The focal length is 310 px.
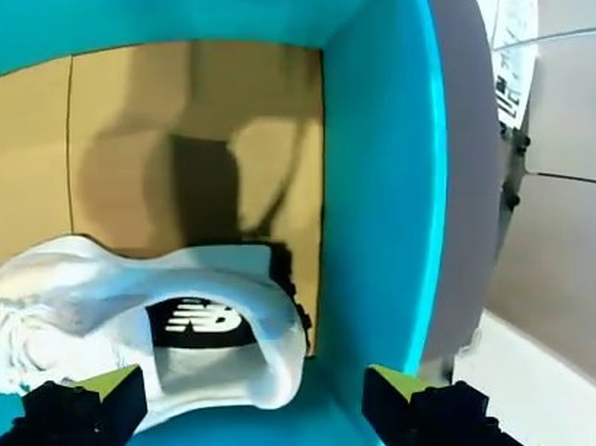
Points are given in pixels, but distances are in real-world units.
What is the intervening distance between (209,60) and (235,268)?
166 millimetres

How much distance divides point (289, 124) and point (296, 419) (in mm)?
225

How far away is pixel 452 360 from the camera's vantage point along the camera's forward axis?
142.0 centimetres

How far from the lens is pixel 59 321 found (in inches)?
4.55

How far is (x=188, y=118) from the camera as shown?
219mm

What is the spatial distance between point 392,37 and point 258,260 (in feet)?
0.57

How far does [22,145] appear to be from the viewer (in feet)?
0.59

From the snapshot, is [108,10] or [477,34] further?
[477,34]

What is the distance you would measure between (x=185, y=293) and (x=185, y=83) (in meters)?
0.16

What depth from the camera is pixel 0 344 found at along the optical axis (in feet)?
0.39

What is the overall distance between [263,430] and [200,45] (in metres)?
0.29

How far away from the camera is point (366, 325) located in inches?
7.31

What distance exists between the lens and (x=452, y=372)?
4.726ft

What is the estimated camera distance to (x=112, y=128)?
20.3 cm

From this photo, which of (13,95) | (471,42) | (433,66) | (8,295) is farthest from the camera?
(471,42)

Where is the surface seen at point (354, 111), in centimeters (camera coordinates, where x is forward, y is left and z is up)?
(19.5, -3.9, 7.4)

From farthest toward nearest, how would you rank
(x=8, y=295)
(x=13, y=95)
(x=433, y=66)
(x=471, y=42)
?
(x=471, y=42) → (x=13, y=95) → (x=8, y=295) → (x=433, y=66)

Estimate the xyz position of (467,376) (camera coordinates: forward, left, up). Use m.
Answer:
(1.193, -0.846, -0.702)

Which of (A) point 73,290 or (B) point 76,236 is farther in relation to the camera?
(B) point 76,236

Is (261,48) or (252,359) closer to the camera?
(252,359)

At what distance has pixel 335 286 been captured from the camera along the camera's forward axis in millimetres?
234

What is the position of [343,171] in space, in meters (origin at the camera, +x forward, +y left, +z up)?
(0.217, -0.033, 0.037)

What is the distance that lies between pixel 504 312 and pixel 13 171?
1610mm
